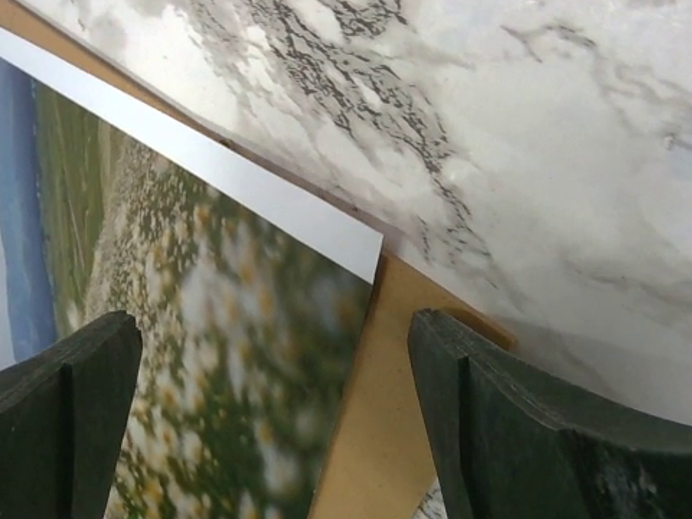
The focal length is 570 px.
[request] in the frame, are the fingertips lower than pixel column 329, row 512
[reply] no
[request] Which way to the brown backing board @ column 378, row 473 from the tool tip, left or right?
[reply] right
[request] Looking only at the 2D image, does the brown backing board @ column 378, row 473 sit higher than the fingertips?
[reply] no
